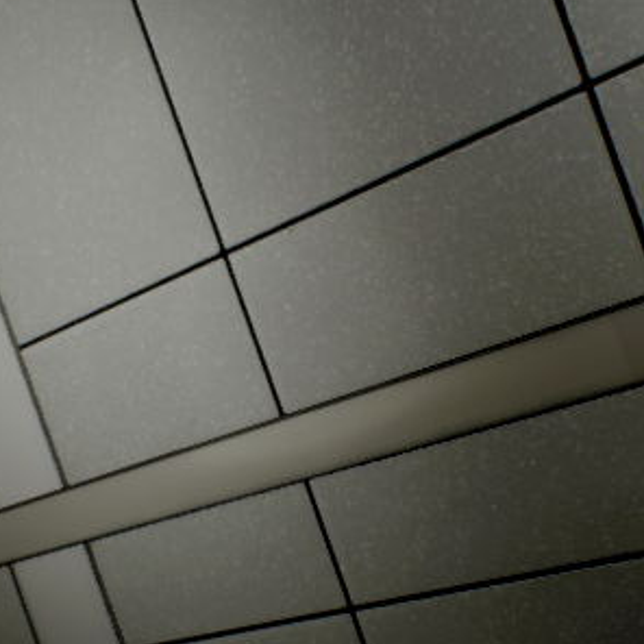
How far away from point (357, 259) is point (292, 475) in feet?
1.88

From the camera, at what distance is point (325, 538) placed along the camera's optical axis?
1.81m

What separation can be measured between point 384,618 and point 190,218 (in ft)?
3.86

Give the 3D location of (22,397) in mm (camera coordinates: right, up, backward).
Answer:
(-929, -236, -2066)

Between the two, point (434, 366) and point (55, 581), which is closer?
point (434, 366)

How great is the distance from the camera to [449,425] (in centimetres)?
164

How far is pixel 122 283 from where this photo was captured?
6.44 ft

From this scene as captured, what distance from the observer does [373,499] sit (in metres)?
1.77

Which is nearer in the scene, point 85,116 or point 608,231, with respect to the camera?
point 608,231

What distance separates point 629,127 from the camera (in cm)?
155

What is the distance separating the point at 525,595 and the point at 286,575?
0.62m

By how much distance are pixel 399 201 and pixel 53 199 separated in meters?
1.02

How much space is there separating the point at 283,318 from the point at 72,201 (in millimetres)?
733

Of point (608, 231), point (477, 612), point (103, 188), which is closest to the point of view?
point (608, 231)

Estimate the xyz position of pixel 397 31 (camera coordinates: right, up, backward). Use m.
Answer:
(0.16, 0.66, -1.69)

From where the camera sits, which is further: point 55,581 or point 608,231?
point 55,581

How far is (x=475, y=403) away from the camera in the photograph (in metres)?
1.62

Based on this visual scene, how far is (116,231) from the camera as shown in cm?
196

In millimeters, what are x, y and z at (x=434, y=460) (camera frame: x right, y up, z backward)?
(268, -345, -1712)

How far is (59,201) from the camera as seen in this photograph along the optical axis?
2.01 meters

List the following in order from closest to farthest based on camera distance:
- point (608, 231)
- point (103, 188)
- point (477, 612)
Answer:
point (608, 231) < point (477, 612) < point (103, 188)

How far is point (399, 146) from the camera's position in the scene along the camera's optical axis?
66.9 inches

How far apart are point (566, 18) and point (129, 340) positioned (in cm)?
133
